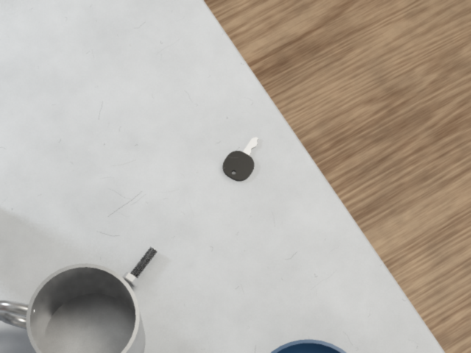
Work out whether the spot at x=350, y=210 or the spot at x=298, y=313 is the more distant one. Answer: the spot at x=350, y=210
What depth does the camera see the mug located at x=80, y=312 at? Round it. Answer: 97 centimetres
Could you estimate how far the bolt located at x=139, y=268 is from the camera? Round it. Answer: 98 centimetres
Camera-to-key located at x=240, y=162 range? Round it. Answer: 102 centimetres
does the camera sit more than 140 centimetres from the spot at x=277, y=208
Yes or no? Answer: no
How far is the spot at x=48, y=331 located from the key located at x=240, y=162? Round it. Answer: 22 centimetres
